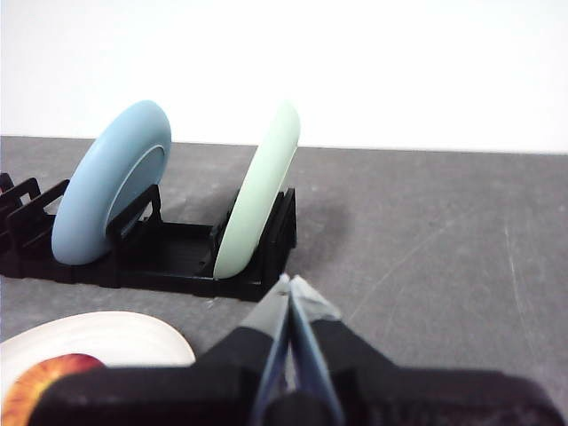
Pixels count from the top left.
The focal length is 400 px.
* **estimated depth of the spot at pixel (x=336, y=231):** 53.5cm.
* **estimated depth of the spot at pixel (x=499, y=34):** 68.0cm.
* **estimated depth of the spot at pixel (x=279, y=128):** 34.8cm.
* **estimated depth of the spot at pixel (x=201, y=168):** 73.4cm.
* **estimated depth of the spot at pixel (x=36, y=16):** 78.9cm.
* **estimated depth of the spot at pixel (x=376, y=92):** 75.9cm.
